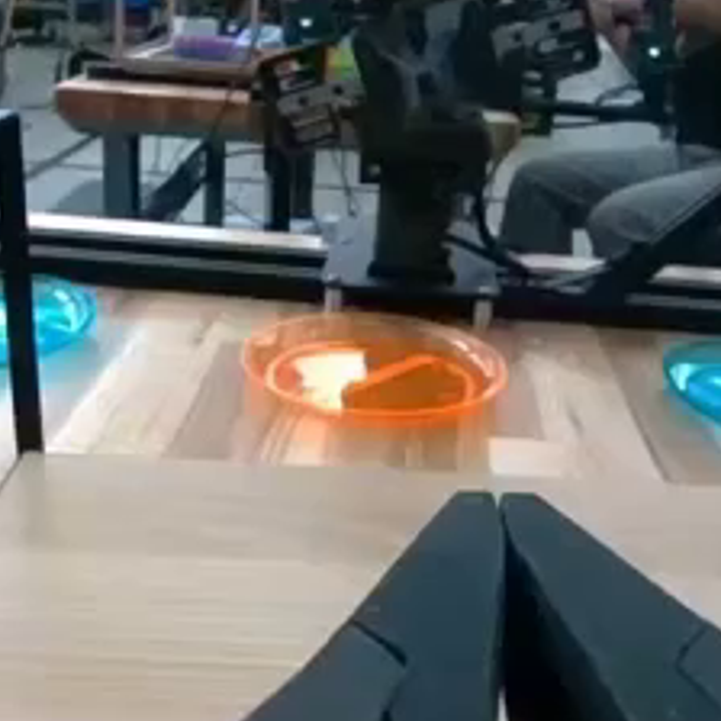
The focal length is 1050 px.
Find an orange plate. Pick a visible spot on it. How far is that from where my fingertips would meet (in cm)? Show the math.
Where the fingertips would meet: pixel (508, 541), depth ≈ 11.0 cm
Orange plate: pixel (374, 368), depth ≈ 66.3 cm
Ahead = object depth − fingertip depth = 66.3 − 11.0 = 55.3 cm
Right of the fingertips ≈ -3.4 cm
Down from the fingertips ≈ -1.3 cm
Total distance = √(ahead² + right² + down²) = √(55.3² + (-3.4)² + (-1.3)²) = 55.4 cm
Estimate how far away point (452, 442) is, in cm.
57.4
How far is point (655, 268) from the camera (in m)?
0.78
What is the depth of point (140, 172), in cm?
204.4
